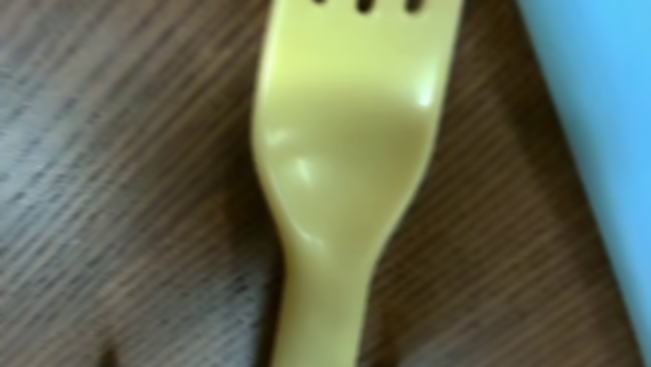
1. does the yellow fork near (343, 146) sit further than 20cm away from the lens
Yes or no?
no
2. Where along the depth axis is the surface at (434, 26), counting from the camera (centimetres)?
8
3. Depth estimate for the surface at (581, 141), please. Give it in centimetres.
9
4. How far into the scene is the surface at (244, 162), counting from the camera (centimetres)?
8
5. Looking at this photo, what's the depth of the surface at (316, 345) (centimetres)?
8
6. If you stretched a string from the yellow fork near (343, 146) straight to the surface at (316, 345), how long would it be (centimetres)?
3
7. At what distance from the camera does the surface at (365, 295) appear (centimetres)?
9
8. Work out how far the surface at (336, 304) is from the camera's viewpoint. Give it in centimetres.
8
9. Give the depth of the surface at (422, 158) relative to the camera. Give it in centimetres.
8
